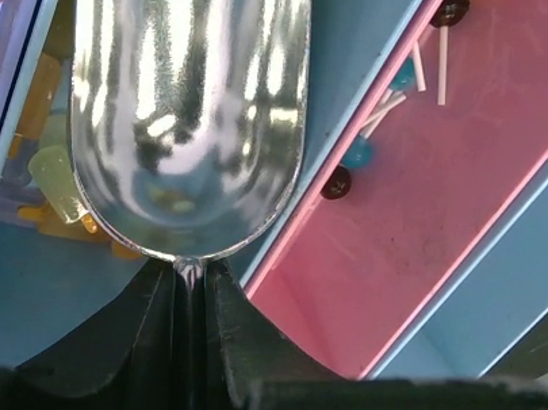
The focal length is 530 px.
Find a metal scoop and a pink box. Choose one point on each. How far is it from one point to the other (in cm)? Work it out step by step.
Metal scoop: pixel (184, 49), depth ≈ 11.9 cm
Pink box: pixel (453, 186), depth ≈ 18.8 cm
Gap across the image ≈ 9.7 cm
Depth gap = 18.8 − 11.9 = 6.9 cm
Total distance = √(gap across the image² + depth gap²) = √(9.7² + 6.9²) = 11.9 cm
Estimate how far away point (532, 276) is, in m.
0.238
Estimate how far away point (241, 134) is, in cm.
12.6
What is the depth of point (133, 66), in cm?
11.7
